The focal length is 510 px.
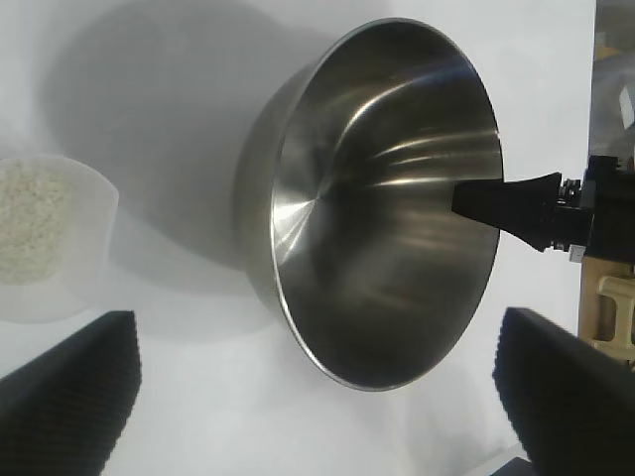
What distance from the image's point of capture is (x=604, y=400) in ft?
0.272

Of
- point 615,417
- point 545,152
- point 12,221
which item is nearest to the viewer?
point 615,417

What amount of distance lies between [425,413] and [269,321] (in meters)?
0.211

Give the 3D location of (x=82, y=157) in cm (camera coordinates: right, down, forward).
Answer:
(-14.0, -3.9, 29.9)

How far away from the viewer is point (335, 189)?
0.373 meters

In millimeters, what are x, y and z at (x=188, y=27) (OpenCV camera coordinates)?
(-89, -129, 336)

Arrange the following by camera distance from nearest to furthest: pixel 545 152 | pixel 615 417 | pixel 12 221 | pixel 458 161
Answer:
pixel 615 417 → pixel 12 221 → pixel 458 161 → pixel 545 152

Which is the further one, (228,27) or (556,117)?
(556,117)

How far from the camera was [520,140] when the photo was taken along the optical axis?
0.561 m

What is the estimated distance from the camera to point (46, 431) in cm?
8.5

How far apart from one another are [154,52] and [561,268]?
537mm

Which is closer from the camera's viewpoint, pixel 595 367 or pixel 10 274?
pixel 595 367

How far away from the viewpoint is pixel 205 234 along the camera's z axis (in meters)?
0.349

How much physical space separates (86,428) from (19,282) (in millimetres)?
214

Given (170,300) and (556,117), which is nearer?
(170,300)

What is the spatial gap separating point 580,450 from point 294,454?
35.7 cm

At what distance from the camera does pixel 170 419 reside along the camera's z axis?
34.2 centimetres

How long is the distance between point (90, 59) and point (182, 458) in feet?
0.860

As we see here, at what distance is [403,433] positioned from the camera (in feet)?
1.592

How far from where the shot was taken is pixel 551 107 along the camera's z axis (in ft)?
1.967

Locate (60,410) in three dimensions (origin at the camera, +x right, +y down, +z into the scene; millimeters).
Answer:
(-46, 32, 90)

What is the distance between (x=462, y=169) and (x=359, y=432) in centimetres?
25.3

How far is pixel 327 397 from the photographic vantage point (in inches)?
16.90
